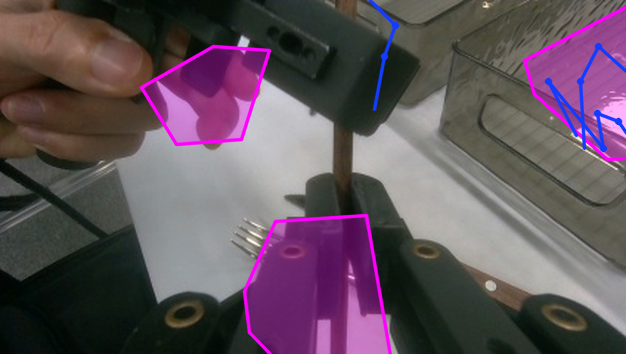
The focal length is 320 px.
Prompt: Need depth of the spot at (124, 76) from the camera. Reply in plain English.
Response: Looks like 10.9 centimetres.

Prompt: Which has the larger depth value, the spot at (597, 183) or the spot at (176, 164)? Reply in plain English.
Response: The spot at (176, 164) is more distant.

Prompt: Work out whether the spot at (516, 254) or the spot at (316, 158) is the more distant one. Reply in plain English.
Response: The spot at (316, 158), I'd say.

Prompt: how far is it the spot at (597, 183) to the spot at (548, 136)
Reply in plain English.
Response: I'd say 4.6 centimetres.

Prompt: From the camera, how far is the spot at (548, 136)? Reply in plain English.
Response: The camera is 23.5 centimetres from the spot at (548, 136).

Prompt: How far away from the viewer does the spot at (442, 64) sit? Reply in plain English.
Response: Its depth is about 25.6 centimetres.

